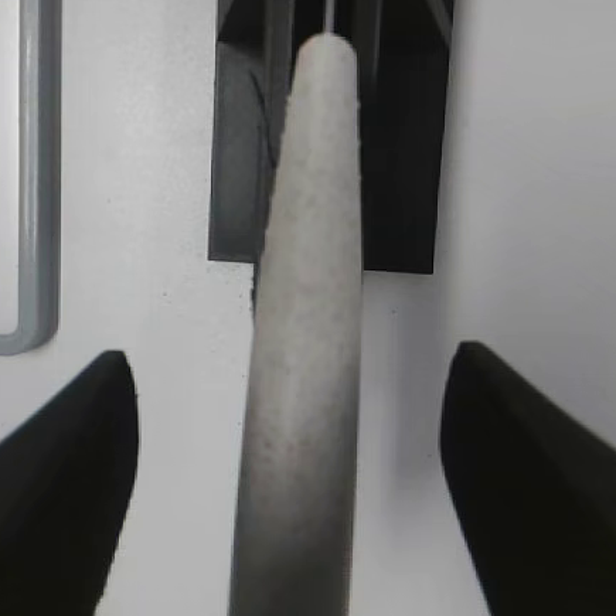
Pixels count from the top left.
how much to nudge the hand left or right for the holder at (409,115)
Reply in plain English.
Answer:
For the fingers to line up with the holder at (409,115), the hand should shift 1.6 inches to the right.
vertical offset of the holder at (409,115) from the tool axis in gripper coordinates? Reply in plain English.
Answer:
In the gripper frame, the vertical correction needed to align with the holder at (409,115) is 0.8 inches up.
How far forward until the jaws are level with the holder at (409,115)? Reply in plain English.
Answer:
For the fingertips to be even with the holder at (409,115), the arm must advance 5.1 inches.
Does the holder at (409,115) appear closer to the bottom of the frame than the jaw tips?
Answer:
No.
